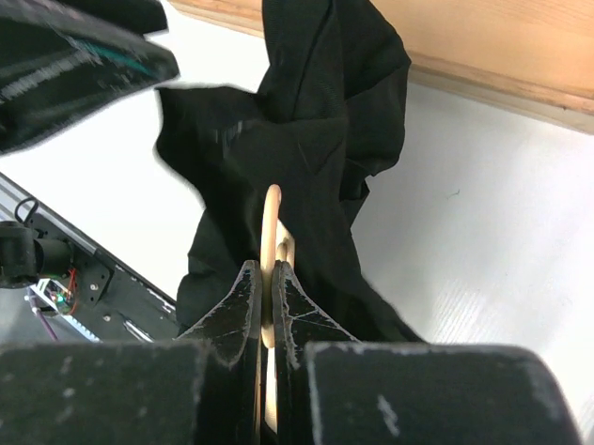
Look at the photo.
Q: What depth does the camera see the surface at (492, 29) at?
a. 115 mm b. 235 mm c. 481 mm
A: c
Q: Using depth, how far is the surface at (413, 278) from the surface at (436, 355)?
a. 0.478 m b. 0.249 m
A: a
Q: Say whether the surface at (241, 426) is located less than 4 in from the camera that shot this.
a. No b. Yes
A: b
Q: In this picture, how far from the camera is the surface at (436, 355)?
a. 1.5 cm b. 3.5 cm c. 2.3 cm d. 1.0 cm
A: b
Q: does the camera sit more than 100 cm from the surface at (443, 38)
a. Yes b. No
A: b
